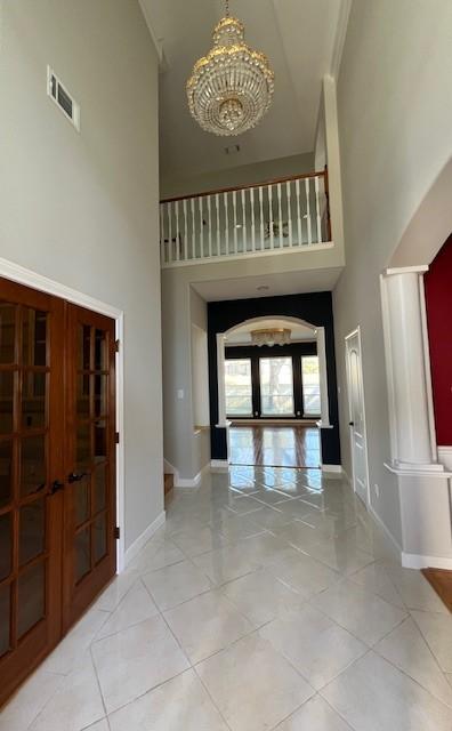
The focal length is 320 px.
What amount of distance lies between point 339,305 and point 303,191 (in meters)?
2.08

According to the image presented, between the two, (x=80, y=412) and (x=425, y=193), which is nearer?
(x=425, y=193)

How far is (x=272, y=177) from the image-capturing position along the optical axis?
6633mm

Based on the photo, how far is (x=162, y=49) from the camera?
414 centimetres

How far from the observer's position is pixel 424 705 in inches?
58.9

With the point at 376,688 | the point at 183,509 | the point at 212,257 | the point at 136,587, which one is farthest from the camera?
the point at 212,257

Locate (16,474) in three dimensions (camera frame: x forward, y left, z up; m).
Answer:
(1.67, 1.09, -0.57)

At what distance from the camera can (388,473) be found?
2.88 metres

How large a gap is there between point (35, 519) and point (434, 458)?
113 inches

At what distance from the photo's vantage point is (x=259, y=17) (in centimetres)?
397

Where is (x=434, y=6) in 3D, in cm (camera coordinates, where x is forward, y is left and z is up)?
(163, -106, 182)

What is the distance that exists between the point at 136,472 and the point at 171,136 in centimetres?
571

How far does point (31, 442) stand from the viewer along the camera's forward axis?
5.96 ft

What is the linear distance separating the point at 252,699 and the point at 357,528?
216cm

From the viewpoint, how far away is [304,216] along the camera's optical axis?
5.34m

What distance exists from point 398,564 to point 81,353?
9.85 ft

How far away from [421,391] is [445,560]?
1.33 metres

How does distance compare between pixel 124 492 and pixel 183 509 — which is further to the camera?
pixel 183 509

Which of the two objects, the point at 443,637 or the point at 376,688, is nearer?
the point at 376,688

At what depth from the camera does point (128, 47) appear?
315cm

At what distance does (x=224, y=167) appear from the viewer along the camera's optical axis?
21.2 feet

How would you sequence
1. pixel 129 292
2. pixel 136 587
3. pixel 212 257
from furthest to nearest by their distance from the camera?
pixel 212 257 > pixel 129 292 > pixel 136 587

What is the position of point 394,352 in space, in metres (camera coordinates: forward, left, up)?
(2.72, -1.43, 0.11)
